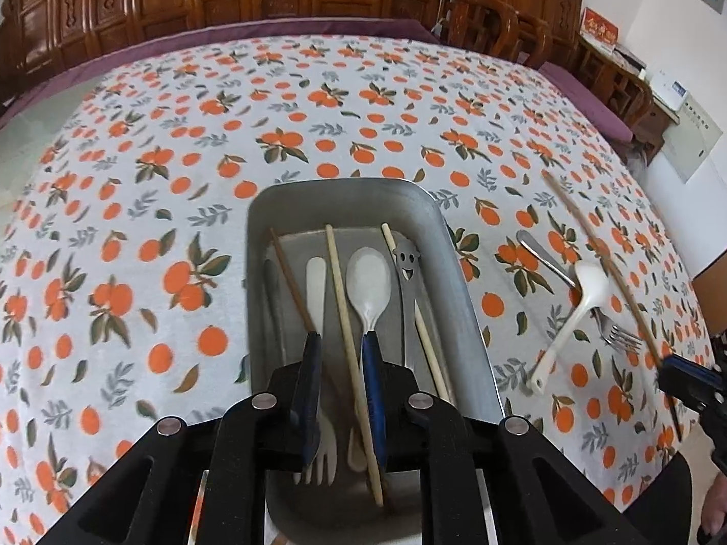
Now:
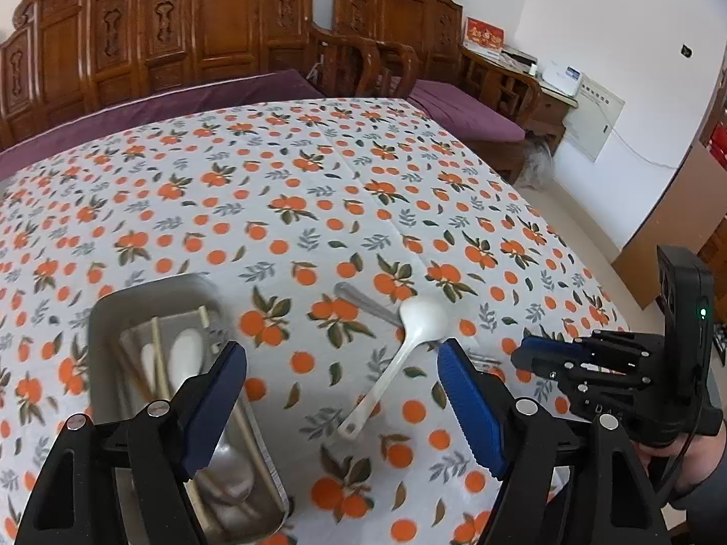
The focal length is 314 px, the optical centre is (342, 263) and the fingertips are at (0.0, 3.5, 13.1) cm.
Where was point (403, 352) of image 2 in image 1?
[578, 313]
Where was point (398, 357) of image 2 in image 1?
[574, 317]
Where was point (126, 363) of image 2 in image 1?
[283, 277]
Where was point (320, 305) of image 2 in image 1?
[506, 248]
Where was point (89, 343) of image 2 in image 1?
[244, 240]
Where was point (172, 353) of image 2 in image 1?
[354, 273]
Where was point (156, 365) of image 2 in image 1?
[332, 285]
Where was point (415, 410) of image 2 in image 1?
[580, 374]
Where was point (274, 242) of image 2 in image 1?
[454, 173]
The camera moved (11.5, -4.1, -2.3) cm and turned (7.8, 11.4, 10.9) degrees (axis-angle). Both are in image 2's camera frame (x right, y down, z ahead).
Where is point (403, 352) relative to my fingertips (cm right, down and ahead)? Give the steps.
Match in image 1: (578, 313)
Lens distortion: too large to triangulate
Depth ≈ 27.1 cm
Right of the camera ≈ 5.5 cm
Down from the camera ≈ 8.0 cm
From the fingertips = (right, down, depth) − fingertips = (5.5, 8.0, 27.1) − (0.0, 3.5, 13.1) = (5.5, 4.5, 14.0) cm
Between the fingers? no
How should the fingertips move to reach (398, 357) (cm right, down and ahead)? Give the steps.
Match in image 1: (574, 317)
Lens distortion: too large to triangulate
Depth ≈ 27.0 cm
Right of the camera ≈ 5.0 cm
Down from the camera ≈ 8.4 cm
From the fingertips = (right, down, depth) − fingertips = (5.0, 8.4, 27.0) − (0.0, 3.5, 13.1) = (5.0, 4.9, 13.9) cm
Between the fingers? no
